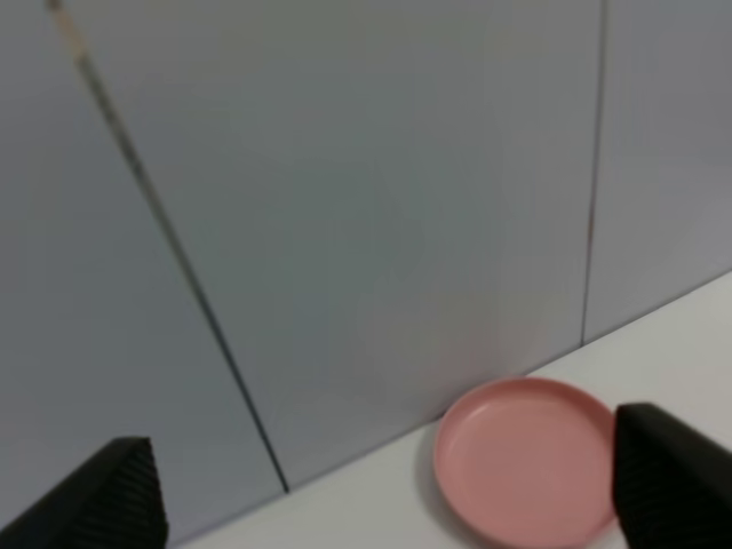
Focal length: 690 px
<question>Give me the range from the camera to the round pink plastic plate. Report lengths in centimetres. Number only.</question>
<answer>73.7</answer>
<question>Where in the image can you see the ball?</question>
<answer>not in this picture</answer>
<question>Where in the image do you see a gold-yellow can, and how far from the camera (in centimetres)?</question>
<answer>no gold-yellow can in this image</answer>
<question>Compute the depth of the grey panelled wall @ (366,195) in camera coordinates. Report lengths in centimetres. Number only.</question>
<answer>54.6</answer>
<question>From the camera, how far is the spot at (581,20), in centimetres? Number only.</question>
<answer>54.4</answer>
